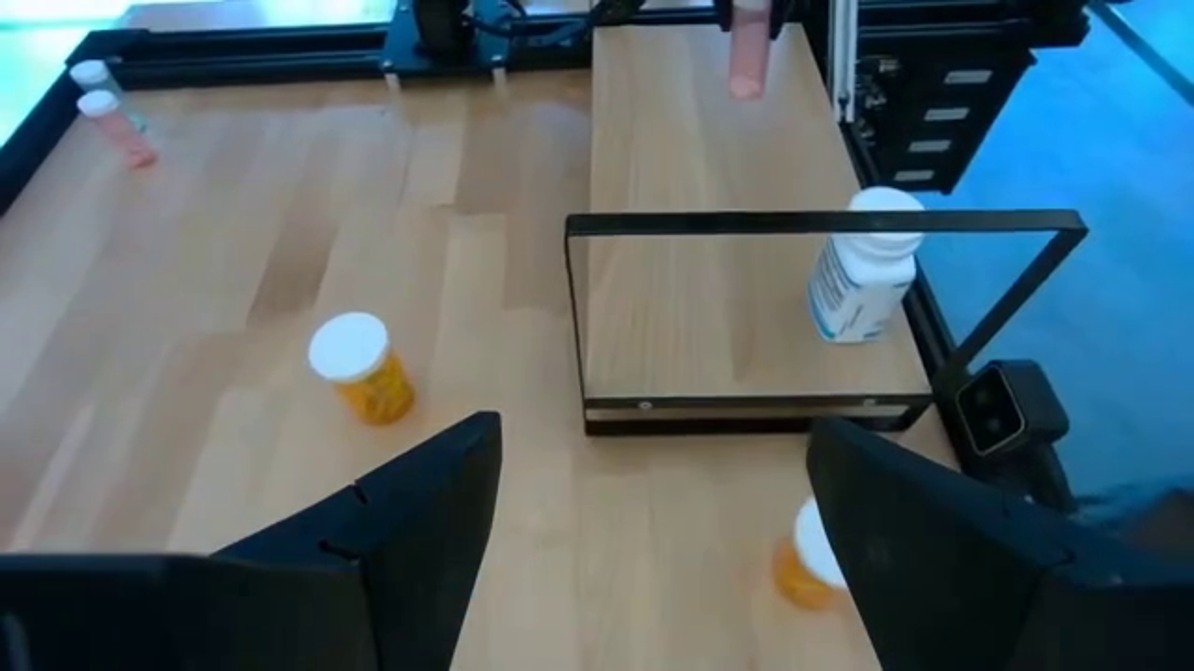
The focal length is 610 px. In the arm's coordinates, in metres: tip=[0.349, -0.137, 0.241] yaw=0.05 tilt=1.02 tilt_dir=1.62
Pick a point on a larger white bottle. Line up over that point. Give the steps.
Larger white bottle: at (864, 271)
Where the gripper would land: below the picture
Offset right in the picture: about 0.127 m
Offset up in the picture: about 0.171 m
Picture right, in the arm's axes = (cos(yaw), sin(yaw)) = (cos(0.05), sin(0.05)) = (0.999, 0.050)
Picture up, in the arm's axes = (-sin(yaw), cos(yaw)) = (-0.050, 0.999)
Move = offset right * picture right + offset up * picture up = 0.127 * (0.999, 0.050) + 0.171 * (-0.050, 0.999) = (0.118, 0.177) m
New position = tip + move = (0.349, -0.137) + (0.118, 0.177) = (0.467, 0.040) m
Length of the move = sqrt(0.118^2 + 0.177^2) = 0.213 m
Lined up before moving (within 0.02 m)? 0.213 >= 0.02, so no
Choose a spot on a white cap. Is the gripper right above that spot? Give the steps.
White cap: at (349, 342)
Where the gripper would land: below the picture
Offset right in the picture: about -0.155 m
Offset up in the picture: about 0.161 m
Picture right, in the arm's axes = (cos(yaw), sin(yaw)) = (cos(0.05), sin(0.05)) = (0.999, 0.050)
Picture up, in the arm's axes = (-sin(yaw), cos(yaw)) = (-0.050, 0.999)
Move = offset right * picture right + offset up * picture up = -0.155 * (0.999, 0.050) + 0.161 * (-0.050, 0.999) = (-0.163, 0.153) m
New position = tip + move = (0.349, -0.137) + (-0.163, 0.153) = (0.186, 0.016) m
Length of the move = sqrt((-0.163)^2 + 0.153^2) = 0.224 m
Lined up (within 0.02 m)? 0.224 >= 0.02, so no
